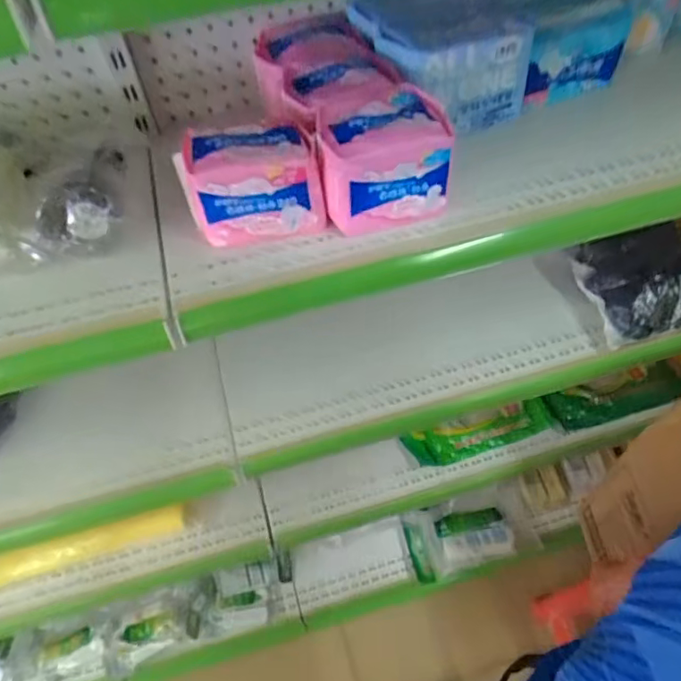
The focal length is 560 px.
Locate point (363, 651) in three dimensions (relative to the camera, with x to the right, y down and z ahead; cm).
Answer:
(6.0, 82.3, 147.9)

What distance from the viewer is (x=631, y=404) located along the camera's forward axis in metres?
1.095

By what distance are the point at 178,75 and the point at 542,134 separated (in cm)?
45.9

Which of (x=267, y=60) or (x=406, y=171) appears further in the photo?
(x=267, y=60)

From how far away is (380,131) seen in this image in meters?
0.512

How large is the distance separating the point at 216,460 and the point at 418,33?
0.575 meters

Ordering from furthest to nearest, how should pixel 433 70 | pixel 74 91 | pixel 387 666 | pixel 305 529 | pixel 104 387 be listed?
pixel 387 666 → pixel 305 529 → pixel 104 387 → pixel 74 91 → pixel 433 70

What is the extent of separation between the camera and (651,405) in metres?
1.085

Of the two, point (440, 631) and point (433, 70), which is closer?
point (433, 70)

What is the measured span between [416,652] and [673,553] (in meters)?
1.375

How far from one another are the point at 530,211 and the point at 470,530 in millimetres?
977

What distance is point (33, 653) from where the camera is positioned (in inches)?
48.27

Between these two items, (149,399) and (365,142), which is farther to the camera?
(149,399)

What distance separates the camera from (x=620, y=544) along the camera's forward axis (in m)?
1.056

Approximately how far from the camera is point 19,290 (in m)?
0.565

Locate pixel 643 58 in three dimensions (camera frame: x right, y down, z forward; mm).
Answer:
(393, -366, 725)

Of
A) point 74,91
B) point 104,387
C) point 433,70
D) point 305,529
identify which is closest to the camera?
point 433,70

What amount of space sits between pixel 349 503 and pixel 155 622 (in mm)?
569

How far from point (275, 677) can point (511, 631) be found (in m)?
0.639

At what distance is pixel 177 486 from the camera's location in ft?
2.490

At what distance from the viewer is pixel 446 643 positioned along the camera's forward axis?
1501 millimetres

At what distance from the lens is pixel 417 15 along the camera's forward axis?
1.853ft

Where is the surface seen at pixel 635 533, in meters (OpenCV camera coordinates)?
(0.528, 0.344, 1.000)
